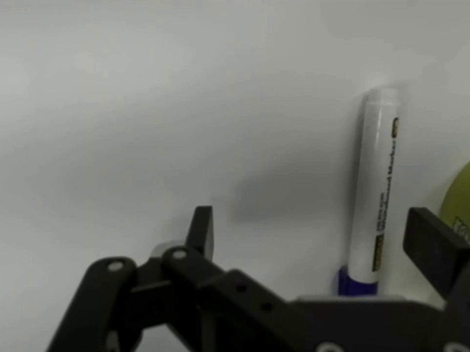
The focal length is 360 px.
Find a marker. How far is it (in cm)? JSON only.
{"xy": [358, 274], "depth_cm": 18.2}
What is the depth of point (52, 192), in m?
0.174
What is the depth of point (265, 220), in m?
0.185
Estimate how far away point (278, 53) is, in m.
0.163
